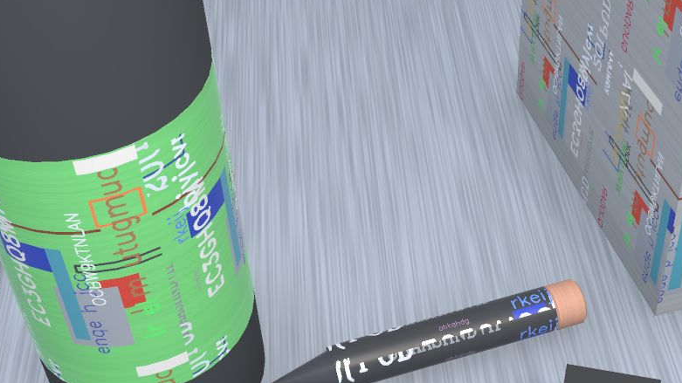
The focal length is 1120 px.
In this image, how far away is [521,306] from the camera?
1.490 feet

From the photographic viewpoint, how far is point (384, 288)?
491 millimetres

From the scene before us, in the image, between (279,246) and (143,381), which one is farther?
(279,246)

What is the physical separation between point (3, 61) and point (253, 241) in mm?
227

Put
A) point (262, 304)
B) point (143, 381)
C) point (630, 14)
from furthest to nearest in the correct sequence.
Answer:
point (262, 304)
point (630, 14)
point (143, 381)

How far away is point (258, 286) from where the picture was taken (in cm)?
49.6

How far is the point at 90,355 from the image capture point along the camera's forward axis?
0.392 m

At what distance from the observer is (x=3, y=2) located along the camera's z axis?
0.290 meters

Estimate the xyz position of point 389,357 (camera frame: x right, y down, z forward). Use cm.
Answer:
(1.9, 6.6, 44.3)

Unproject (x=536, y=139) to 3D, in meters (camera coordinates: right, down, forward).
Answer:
(0.097, -0.026, 0.557)

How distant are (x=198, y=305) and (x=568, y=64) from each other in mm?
212

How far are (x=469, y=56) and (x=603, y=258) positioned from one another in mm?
161

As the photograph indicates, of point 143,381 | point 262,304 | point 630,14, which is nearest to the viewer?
point 143,381

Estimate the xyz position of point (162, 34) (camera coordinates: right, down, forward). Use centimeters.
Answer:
(-5.1, -4.5, 32.1)

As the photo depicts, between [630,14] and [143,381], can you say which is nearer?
[143,381]

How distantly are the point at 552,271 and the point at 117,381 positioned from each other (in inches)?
7.82

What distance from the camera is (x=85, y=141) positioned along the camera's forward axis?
32.5 centimetres

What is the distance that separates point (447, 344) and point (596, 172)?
112mm

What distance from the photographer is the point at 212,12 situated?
657 millimetres

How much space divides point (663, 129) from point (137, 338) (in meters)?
0.209

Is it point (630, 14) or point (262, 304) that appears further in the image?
point (262, 304)

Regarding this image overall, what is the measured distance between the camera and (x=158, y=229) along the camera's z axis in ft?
1.176

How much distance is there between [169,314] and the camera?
0.384 m
